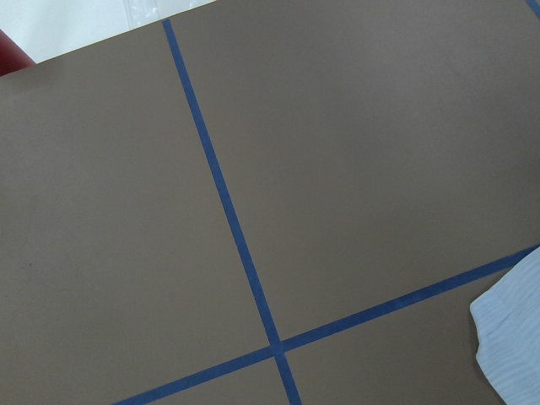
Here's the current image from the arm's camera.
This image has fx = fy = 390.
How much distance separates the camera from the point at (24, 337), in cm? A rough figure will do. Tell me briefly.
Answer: Estimated at 38 cm.
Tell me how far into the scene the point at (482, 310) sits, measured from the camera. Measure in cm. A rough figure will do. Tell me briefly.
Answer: Maybe 35 cm.
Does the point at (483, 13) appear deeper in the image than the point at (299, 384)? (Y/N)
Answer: Y.
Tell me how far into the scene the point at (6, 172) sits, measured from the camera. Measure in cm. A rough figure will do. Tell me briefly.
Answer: Estimated at 43 cm.
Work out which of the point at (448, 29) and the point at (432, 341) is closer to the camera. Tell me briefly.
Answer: The closer one is the point at (432, 341).
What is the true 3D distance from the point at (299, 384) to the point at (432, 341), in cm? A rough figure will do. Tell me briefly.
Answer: My estimate is 12 cm.
